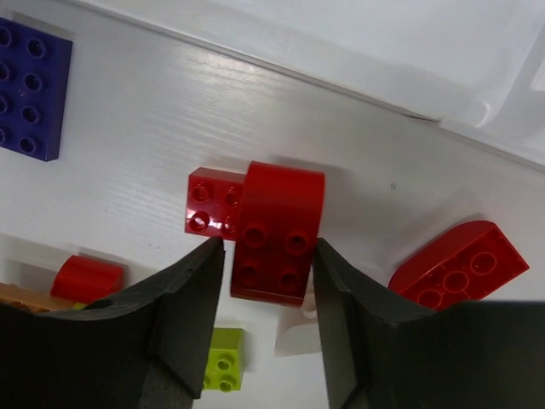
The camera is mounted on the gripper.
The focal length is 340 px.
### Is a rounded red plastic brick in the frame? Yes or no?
Yes

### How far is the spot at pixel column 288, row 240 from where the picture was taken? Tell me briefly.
The spot at pixel column 288, row 240 lies at roughly 13.5 centimetres from the camera.

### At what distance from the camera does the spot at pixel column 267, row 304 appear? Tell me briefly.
The spot at pixel column 267, row 304 appears at a camera distance of 20.5 centimetres.

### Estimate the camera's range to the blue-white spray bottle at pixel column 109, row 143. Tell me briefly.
I can't find the blue-white spray bottle in this picture.

